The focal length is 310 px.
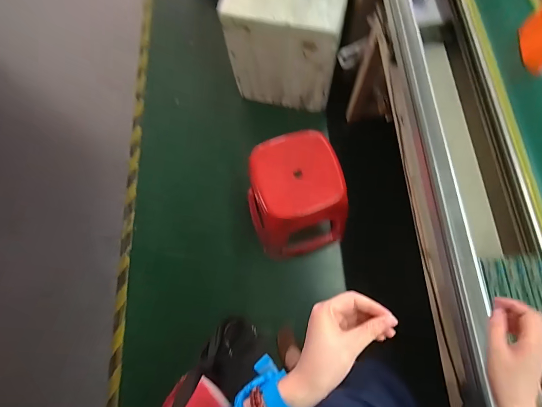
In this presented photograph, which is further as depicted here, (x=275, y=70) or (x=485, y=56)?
(x=275, y=70)

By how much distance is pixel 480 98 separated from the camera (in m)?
0.72

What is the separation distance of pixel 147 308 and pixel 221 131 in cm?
83.6

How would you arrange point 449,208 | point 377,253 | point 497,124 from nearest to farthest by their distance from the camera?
point 449,208 → point 497,124 → point 377,253

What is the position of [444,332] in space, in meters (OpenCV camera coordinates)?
(0.375, 0.279, 0.647)

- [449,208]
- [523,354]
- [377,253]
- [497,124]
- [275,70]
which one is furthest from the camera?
[377,253]

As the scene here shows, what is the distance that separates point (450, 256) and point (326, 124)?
105.1 centimetres

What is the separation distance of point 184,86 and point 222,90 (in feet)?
0.65

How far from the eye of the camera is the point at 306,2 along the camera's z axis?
3.601 feet

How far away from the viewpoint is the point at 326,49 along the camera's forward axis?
1.16 m

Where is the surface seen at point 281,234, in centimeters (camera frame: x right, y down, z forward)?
(4.0, 11.3, 115.0)

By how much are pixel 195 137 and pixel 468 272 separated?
4.009 ft

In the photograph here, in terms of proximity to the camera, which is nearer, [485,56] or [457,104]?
[485,56]

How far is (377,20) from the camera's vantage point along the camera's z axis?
920mm

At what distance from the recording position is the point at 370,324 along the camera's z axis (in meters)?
0.31

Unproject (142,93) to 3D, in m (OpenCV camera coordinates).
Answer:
(-0.652, -0.565, 1.606)

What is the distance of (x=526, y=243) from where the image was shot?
591 millimetres

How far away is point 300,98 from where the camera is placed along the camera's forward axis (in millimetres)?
1436

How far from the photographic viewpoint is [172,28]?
1.62 metres

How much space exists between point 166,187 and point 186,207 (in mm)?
137

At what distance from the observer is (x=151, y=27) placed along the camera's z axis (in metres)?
1.70

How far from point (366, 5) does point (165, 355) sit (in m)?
1.56

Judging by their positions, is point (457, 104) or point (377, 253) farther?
point (377, 253)
